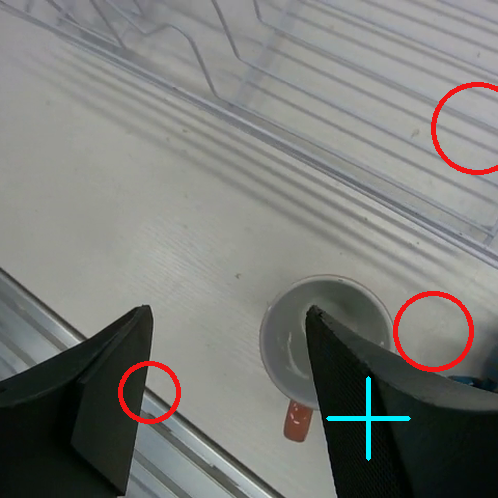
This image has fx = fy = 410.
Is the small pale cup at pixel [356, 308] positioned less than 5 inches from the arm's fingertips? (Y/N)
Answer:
Y
